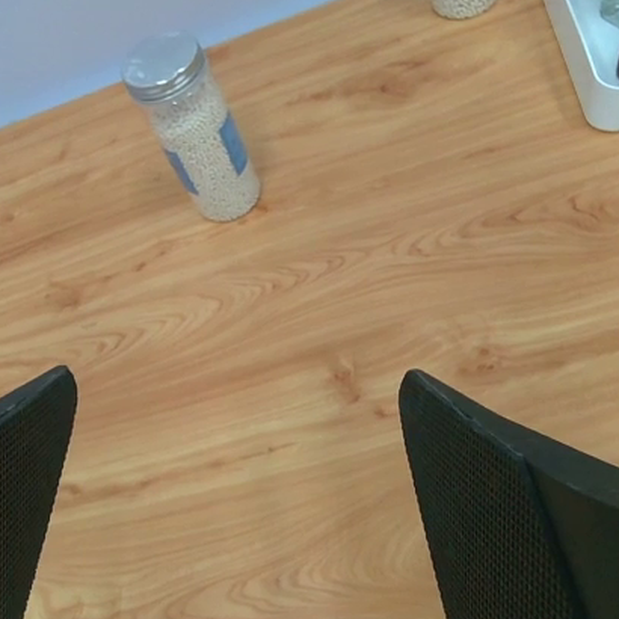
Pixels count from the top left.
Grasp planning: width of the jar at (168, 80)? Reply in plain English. Looks like 2.2 inches.
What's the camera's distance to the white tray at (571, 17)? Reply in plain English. 17.5 inches or so.
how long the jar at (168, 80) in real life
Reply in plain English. close to 6.1 inches
